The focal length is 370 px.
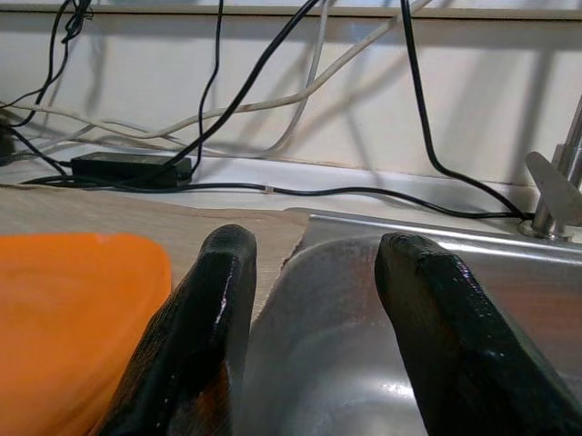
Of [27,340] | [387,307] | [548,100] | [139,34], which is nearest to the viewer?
[387,307]

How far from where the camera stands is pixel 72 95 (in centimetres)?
49.2

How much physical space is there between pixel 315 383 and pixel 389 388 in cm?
8.4

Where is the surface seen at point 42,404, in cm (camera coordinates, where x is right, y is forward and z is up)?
(-8.8, 12.7, -6.7)

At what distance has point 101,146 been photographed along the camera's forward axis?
1.631 ft

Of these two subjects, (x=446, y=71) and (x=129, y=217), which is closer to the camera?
(x=129, y=217)

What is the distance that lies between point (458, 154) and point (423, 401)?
0.390m

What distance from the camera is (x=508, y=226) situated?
0.384m

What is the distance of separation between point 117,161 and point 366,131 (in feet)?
0.985

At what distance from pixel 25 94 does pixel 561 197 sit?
65.7 cm

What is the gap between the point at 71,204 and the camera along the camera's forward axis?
0.354 m

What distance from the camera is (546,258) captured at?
328mm

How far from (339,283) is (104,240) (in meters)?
0.196

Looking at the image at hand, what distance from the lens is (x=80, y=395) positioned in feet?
0.429

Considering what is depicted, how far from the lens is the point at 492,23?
1.196ft

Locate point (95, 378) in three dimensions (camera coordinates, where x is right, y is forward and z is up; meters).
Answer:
(-0.075, 0.139, -0.063)

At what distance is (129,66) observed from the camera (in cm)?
46.3

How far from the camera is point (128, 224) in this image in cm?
30.9

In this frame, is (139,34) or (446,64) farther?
(139,34)

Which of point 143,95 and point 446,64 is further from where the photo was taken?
point 143,95

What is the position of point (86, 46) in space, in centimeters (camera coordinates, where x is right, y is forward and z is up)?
(-26.8, 47.1, 22.0)

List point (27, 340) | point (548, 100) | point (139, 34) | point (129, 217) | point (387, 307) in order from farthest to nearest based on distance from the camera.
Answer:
point (139, 34) > point (548, 100) > point (129, 217) > point (27, 340) > point (387, 307)

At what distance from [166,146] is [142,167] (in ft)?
0.173
